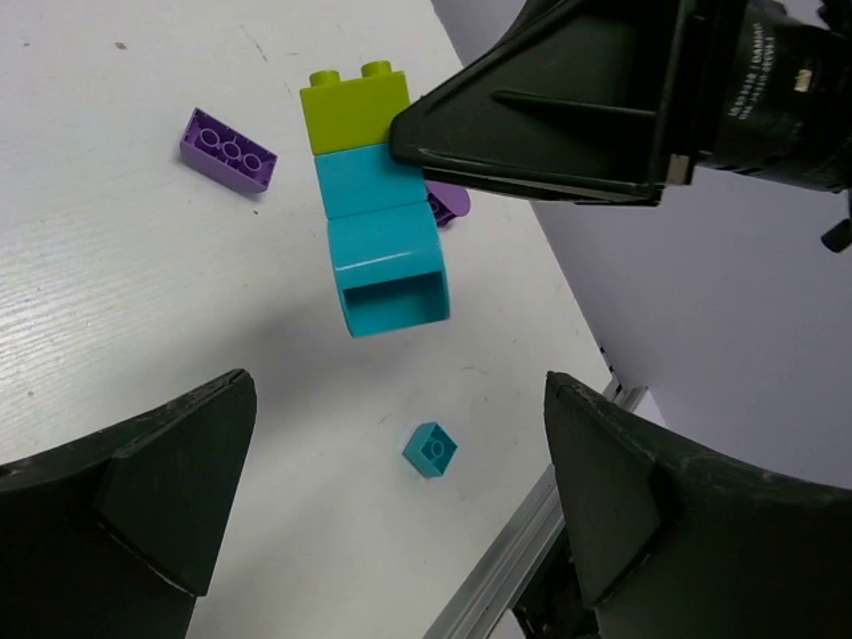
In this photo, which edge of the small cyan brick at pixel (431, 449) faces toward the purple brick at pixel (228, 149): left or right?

left

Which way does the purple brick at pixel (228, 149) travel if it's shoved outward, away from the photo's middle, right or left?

left

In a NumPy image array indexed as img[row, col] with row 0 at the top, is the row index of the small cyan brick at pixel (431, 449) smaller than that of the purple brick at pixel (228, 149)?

no

